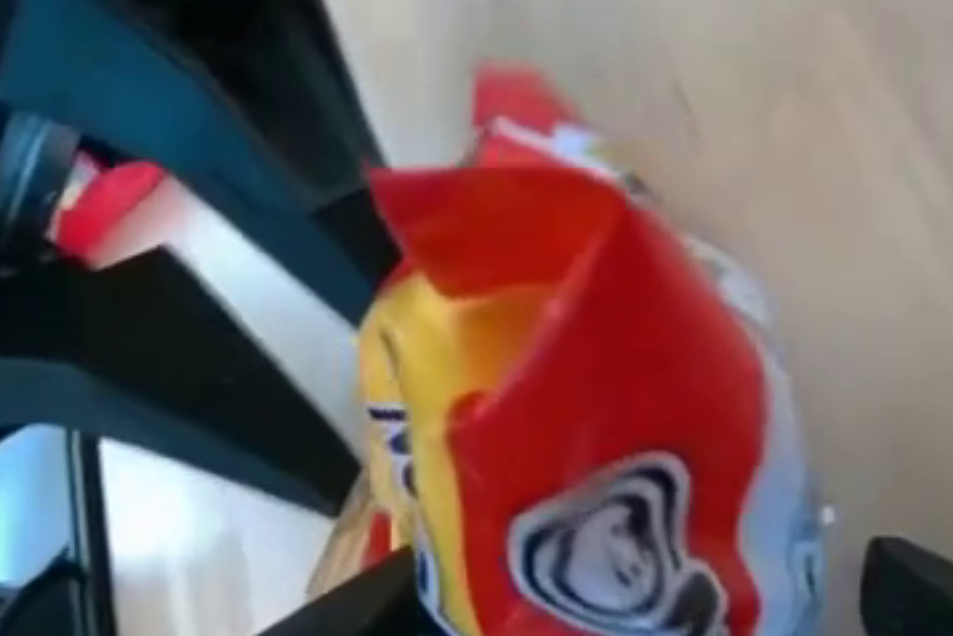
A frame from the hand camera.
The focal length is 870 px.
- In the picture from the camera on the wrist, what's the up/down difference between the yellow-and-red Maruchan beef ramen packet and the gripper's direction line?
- up: 2.8 cm
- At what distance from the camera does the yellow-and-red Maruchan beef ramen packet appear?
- 7.2 cm
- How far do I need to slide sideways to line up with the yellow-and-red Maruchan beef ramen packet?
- left: 1.0 cm
